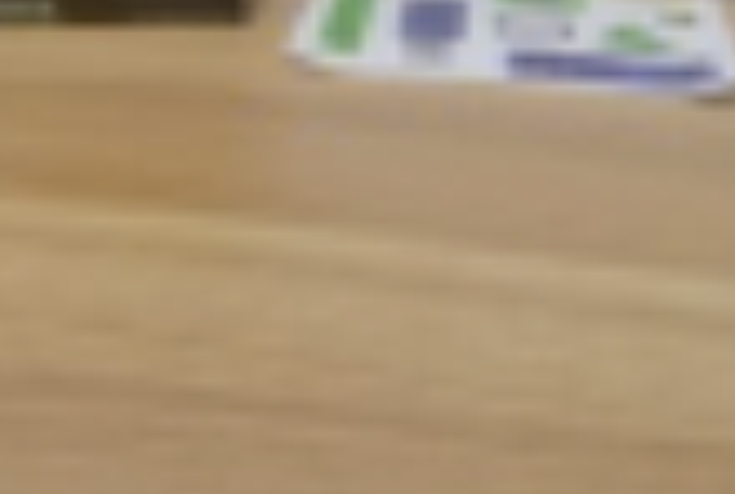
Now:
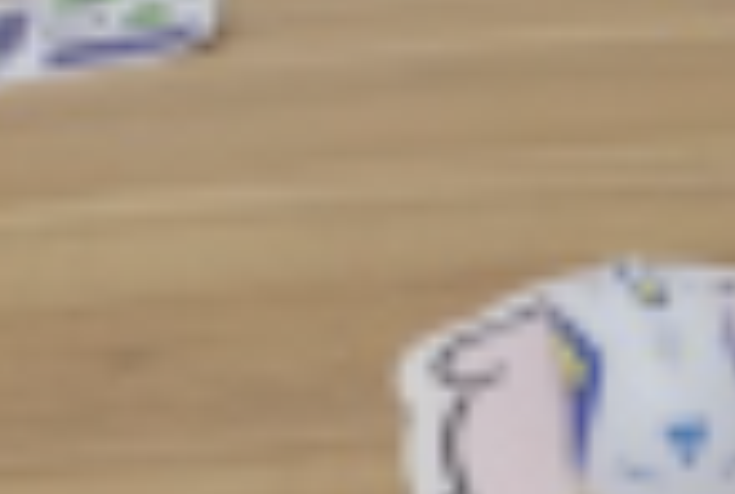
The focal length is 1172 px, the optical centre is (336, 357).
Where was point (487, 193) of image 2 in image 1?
out of view
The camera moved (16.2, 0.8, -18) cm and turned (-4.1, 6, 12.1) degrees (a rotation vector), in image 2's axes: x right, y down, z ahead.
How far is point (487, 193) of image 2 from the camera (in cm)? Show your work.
Match in image 1: out of view, so can't triangulate
Depth: about 51.6 cm
